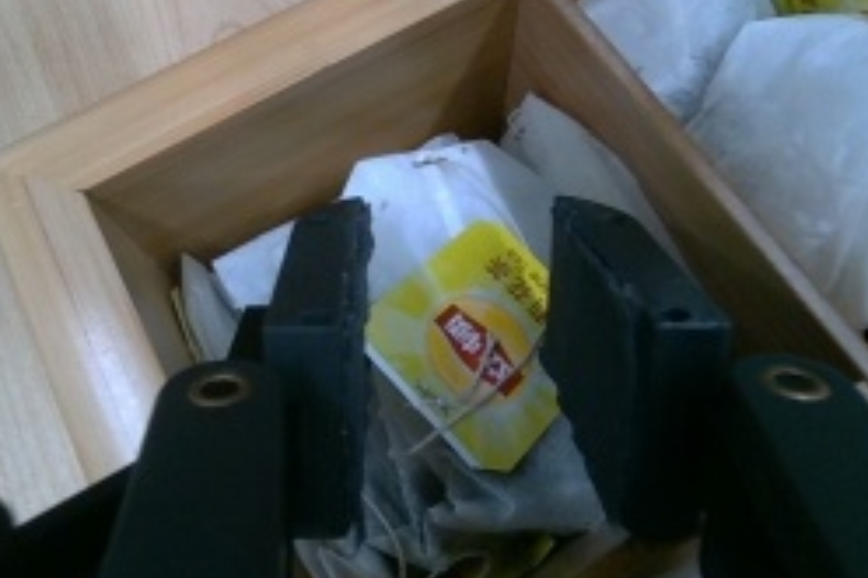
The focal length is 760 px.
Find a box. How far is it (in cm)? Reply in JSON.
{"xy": [404, 57], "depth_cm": 10.8}
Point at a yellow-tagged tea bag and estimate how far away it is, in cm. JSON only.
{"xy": [453, 327], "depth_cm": 10.5}
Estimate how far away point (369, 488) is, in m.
0.103
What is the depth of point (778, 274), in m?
0.089
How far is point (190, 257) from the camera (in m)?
0.116
